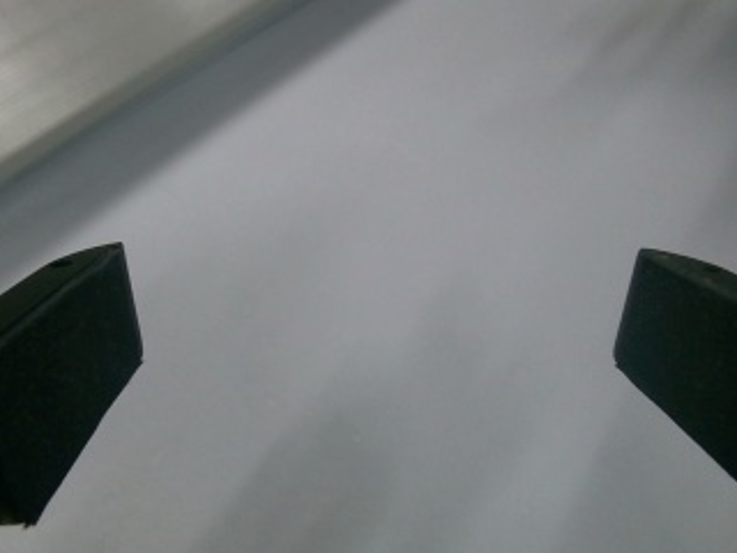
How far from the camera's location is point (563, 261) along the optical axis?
0.604 ft

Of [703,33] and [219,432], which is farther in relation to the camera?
[703,33]

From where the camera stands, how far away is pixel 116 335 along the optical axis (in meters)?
0.081

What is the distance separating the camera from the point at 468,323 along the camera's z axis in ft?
0.554

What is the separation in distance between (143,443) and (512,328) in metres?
0.121

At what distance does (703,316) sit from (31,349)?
9.6 cm

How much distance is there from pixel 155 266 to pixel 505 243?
0.424ft

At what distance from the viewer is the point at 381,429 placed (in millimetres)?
148

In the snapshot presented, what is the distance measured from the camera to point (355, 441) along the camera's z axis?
14.6cm

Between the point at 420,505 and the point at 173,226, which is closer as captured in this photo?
the point at 420,505

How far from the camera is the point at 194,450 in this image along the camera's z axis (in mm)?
143

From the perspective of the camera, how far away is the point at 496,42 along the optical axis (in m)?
0.260

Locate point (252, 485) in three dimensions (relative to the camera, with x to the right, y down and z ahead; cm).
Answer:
(-3.3, 5.8, 13.8)

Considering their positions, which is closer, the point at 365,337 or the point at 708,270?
the point at 708,270

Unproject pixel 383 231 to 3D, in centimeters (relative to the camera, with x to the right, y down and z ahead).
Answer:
(0.5, -1.7, 19.0)

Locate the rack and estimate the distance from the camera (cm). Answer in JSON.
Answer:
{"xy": [28, 104], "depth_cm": 20.6}

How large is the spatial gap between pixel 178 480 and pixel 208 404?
2.3cm

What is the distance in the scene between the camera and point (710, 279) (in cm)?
7.8
